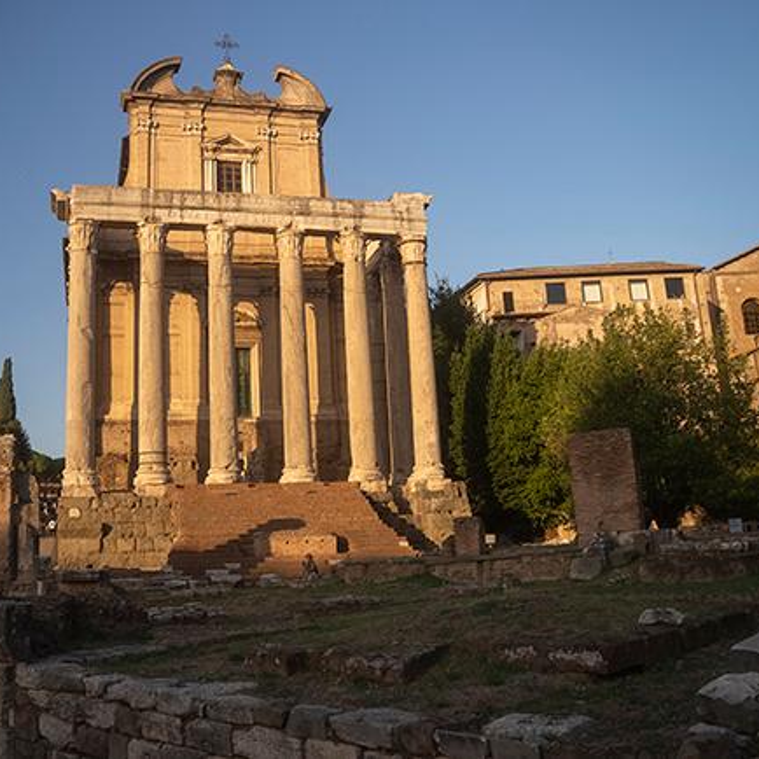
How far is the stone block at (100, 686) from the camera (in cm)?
648.8
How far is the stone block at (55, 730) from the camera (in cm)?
673.8
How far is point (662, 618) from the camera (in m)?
6.340
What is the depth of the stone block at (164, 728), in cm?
587.5
